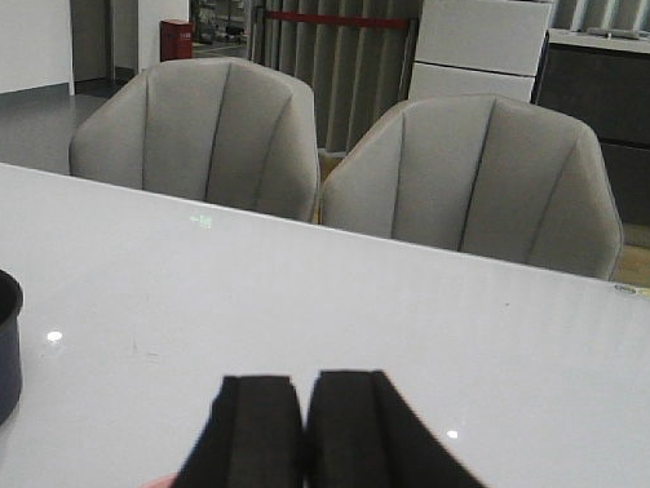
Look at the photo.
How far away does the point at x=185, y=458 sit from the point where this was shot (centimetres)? 44.1 centimetres
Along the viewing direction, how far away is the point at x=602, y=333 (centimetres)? 68.2 centimetres
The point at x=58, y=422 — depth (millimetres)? 464 millimetres
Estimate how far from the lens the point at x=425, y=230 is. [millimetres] 1104 millimetres
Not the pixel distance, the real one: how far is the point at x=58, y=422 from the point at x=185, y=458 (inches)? 4.1 inches
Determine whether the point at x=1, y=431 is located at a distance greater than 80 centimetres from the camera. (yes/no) no
